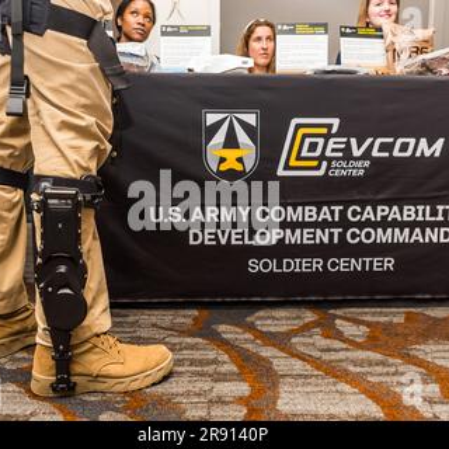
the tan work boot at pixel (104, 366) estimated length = 30 cm.
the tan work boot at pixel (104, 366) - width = 12 cm.
